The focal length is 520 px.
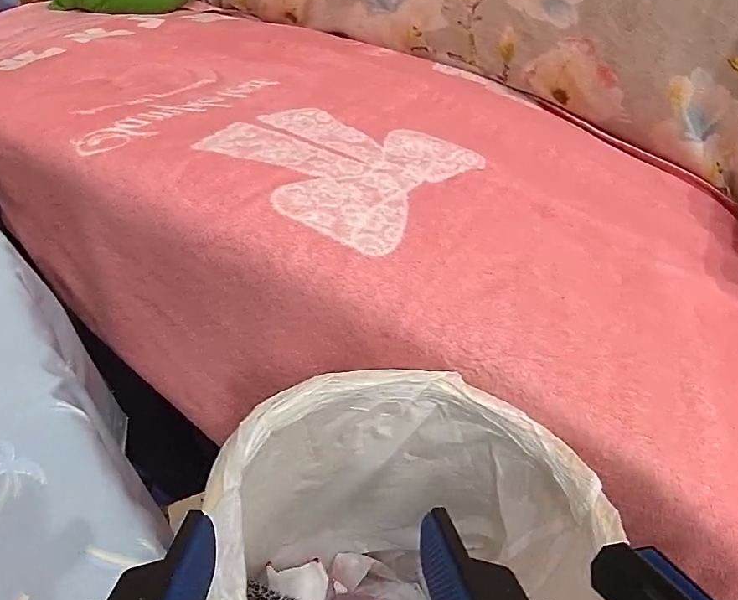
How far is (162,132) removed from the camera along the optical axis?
0.447m

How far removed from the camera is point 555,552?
0.294 meters

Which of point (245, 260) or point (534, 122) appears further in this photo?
point (534, 122)

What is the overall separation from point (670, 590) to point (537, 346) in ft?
0.755

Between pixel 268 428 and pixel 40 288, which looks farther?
pixel 40 288

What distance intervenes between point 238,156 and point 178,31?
1.716ft

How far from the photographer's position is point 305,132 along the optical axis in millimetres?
503

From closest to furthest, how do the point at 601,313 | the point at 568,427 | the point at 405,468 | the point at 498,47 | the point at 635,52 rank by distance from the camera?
the point at 568,427 → the point at 405,468 → the point at 601,313 → the point at 635,52 → the point at 498,47

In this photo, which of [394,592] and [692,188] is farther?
[692,188]

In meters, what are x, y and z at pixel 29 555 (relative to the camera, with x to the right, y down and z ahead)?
(-0.165, 0.119, 0.188)

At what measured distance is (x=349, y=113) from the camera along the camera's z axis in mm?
572

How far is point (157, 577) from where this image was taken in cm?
8.0

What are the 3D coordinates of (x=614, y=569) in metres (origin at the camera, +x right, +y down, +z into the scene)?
(0.081, 0.081, 0.135)

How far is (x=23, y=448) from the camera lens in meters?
0.230

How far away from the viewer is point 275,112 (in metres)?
0.534

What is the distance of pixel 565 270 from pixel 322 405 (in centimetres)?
25.5

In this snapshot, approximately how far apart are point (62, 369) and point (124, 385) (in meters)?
0.270

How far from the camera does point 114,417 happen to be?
1.495ft

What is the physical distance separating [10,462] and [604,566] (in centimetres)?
28.7

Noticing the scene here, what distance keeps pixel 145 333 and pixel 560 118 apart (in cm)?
71.6

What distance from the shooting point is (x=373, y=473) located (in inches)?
14.21

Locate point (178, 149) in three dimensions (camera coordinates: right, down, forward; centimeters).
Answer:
(-16.4, -13.8, 42.2)

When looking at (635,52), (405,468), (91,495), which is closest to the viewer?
(91,495)
